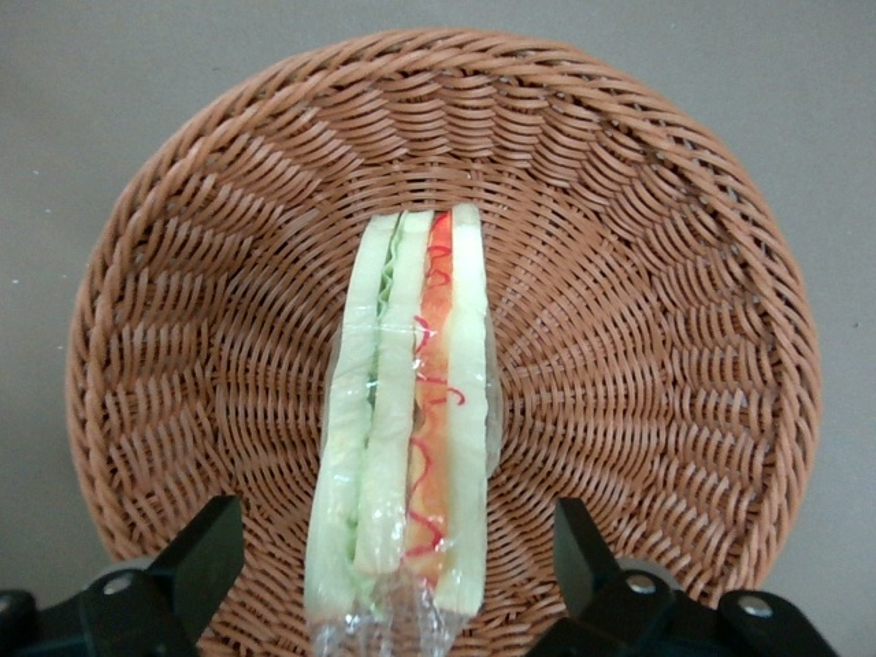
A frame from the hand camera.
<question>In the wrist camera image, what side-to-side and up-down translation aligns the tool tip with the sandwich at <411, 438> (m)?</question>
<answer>0.003 to the right and 0.023 up</answer>
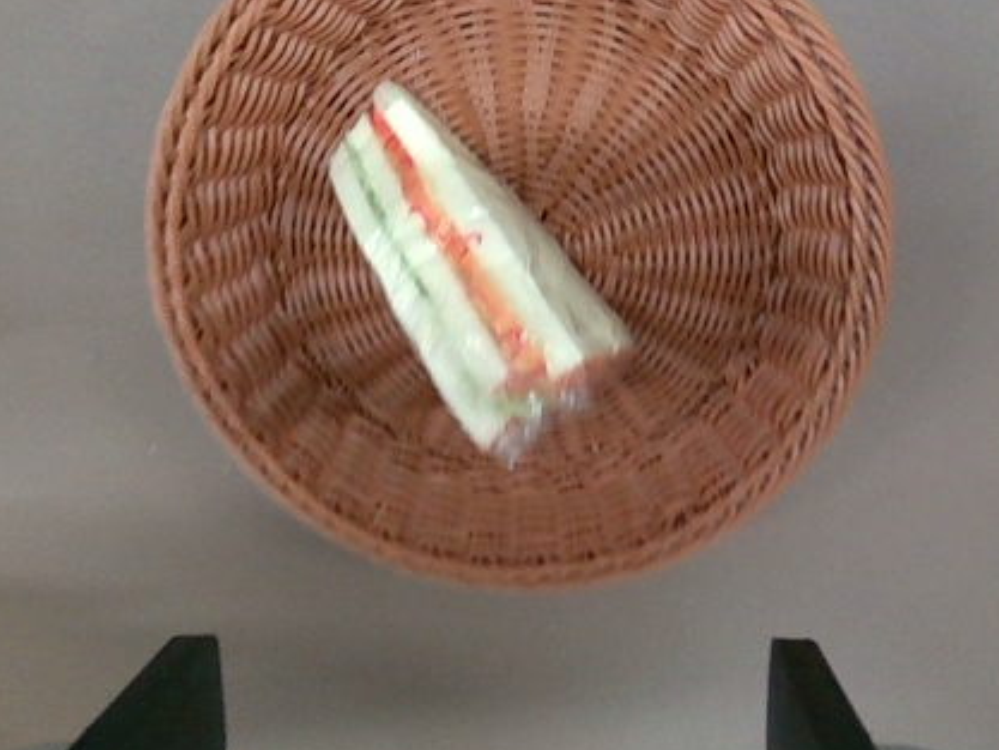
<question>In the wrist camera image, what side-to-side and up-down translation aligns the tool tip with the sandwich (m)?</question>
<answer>0.022 to the left and 0.052 up</answer>
